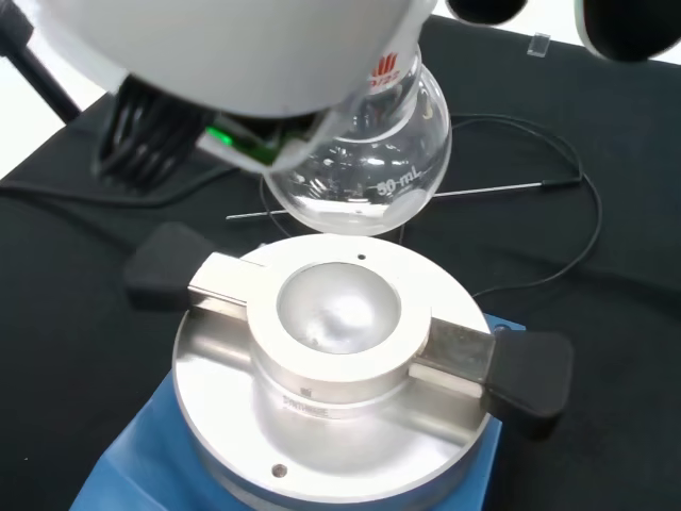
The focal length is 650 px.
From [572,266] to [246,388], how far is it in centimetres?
27.9

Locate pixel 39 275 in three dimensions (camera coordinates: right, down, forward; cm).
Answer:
(-20.4, 1.3, 44.1)

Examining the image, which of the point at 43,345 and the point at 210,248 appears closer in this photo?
the point at 210,248

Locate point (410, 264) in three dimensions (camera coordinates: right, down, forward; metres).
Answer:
(0.033, 0.004, 0.318)

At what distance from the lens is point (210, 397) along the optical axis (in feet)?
0.886

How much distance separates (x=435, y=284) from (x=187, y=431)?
0.440 feet

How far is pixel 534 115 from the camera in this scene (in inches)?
23.34

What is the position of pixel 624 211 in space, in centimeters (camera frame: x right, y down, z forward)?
(21.5, -3.5, 50.3)

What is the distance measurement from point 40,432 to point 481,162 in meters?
0.379

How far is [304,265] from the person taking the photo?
0.953 feet

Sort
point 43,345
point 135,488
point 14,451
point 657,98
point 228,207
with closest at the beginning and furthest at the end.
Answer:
point 135,488, point 14,451, point 43,345, point 228,207, point 657,98

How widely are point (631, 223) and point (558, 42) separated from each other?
28.0 cm

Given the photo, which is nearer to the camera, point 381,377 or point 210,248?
point 381,377

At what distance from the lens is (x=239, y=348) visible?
287mm

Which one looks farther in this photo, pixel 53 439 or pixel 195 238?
pixel 53 439

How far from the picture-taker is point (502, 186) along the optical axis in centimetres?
52.2

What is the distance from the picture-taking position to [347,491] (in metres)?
0.245

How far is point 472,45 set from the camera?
682mm

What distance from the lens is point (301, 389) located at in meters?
0.257

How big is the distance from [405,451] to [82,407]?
0.207 meters

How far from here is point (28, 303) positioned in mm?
424

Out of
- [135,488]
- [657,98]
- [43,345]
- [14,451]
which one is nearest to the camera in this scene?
[135,488]

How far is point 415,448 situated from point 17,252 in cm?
33.1
